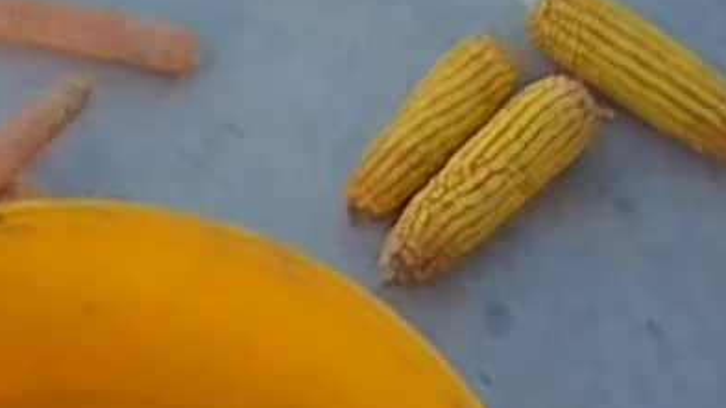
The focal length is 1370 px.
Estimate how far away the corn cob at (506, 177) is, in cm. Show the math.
Edges: (386, 279), (586, 87)
True span ~ 16.9 cm
Apparent span = sqrt((586 - 386)**2 + (279 - 87)**2) = 277 px
Distance = focal length * true span / apparent span = 1370 * 16.9 / 277 = 83.6 cm
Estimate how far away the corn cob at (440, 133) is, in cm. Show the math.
Edges: (506, 46), (348, 207)
True span ~ 14.0 cm
Apparent span = sqrt((506 - 348)**2 + (207 - 46)**2) = 226 px
Distance = focal length * true span / apparent span = 1370 * 14.0 / 226 = 84.9 cm
